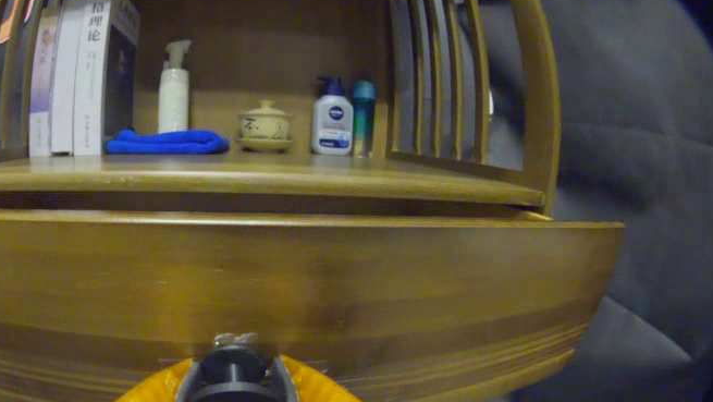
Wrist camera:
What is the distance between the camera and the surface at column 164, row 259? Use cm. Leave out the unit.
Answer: 12
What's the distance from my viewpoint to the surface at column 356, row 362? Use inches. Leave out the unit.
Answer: 6
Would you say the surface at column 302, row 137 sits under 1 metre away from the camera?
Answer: Yes.
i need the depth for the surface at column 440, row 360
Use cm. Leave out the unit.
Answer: 18
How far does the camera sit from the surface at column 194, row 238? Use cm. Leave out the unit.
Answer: 12
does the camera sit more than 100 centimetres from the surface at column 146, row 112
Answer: No.
